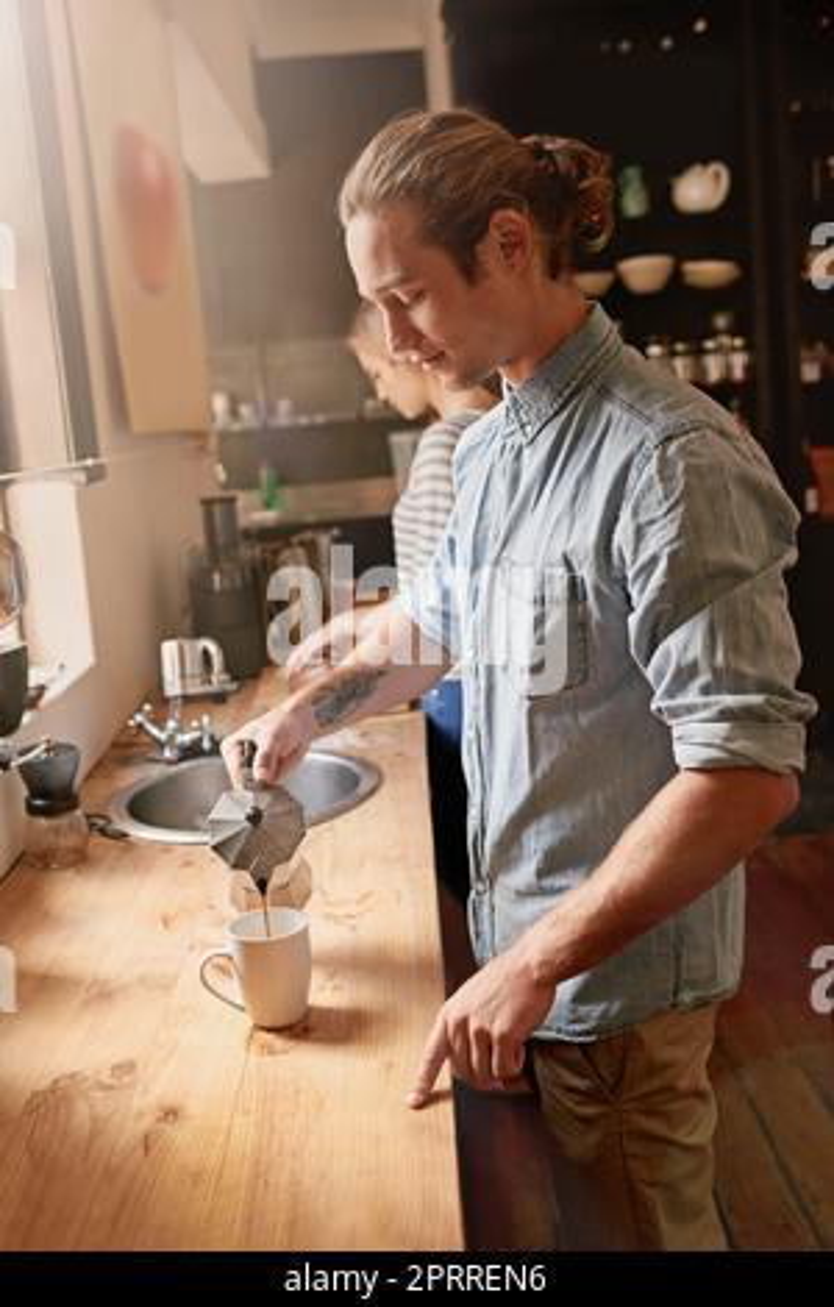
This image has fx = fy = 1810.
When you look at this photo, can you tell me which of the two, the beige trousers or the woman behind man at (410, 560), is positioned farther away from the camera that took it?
the woman behind man
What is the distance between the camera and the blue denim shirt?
5 feet
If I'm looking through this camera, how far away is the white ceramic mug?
5 feet
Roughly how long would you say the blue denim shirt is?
2 feet
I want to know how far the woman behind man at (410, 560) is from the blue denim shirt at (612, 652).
3 feet
